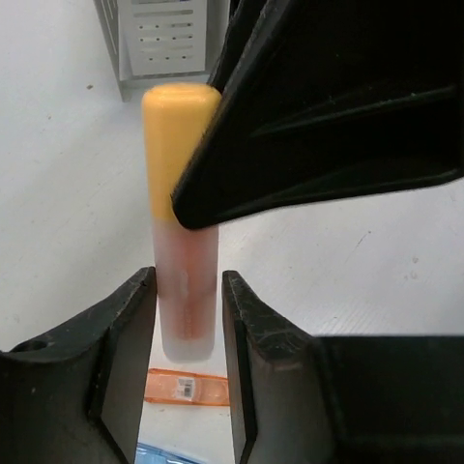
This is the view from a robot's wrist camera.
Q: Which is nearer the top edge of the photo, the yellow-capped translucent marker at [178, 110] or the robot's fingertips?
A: the yellow-capped translucent marker at [178, 110]
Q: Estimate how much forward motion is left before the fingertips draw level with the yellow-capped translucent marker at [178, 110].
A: 2.0 centimetres
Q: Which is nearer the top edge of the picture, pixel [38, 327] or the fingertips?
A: the fingertips
